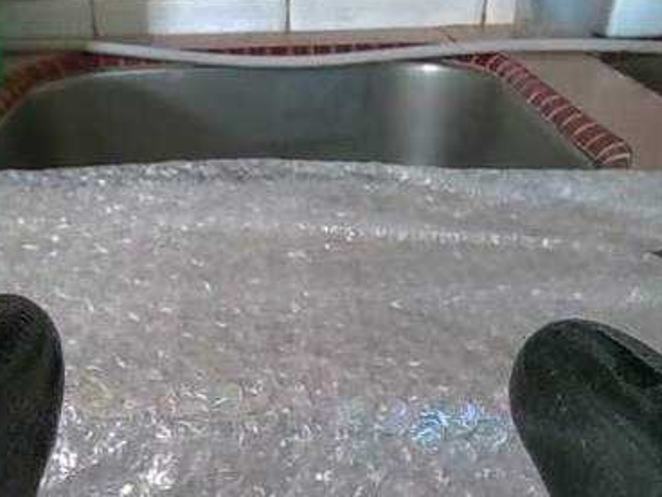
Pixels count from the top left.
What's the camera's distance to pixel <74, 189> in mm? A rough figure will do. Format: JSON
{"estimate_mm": 326}

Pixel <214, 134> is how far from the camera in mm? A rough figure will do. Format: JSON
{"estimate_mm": 679}

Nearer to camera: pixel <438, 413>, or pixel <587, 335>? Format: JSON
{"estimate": "pixel <587, 335>"}

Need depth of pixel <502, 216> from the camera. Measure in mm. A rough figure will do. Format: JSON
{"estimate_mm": 311}

